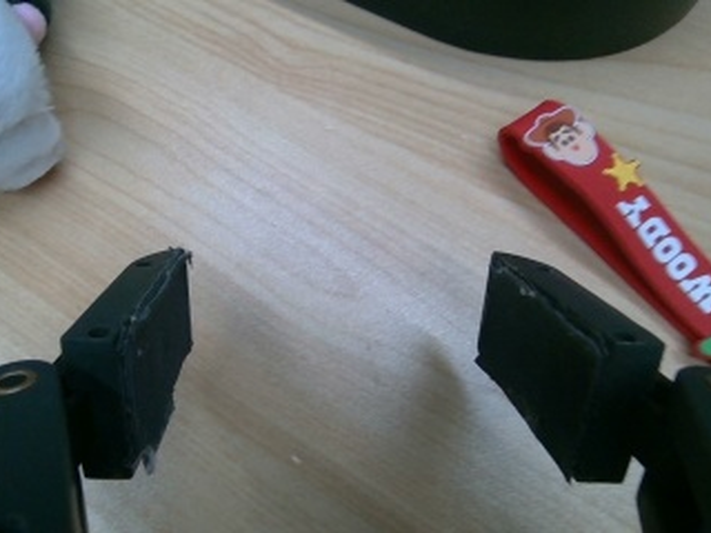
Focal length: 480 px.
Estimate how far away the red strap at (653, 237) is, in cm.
11.4
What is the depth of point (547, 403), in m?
0.07
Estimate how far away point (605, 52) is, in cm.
15.7
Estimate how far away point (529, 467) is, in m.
0.10
